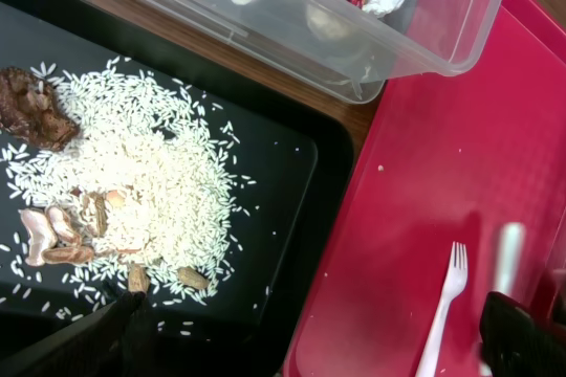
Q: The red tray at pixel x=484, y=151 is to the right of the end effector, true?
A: yes
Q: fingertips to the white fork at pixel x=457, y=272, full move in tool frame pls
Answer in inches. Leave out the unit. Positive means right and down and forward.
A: [5.2, 5.7, 7.4]
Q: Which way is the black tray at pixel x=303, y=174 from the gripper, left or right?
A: left
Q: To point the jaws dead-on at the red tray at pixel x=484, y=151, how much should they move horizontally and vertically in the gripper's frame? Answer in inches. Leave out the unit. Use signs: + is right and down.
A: [6.3, 1.6]
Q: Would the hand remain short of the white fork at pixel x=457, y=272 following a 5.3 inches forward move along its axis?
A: yes
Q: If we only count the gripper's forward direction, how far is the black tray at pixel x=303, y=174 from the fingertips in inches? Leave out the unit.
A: 6.5
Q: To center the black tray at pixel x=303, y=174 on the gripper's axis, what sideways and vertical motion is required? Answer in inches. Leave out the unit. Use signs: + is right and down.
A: [-0.5, 1.2]
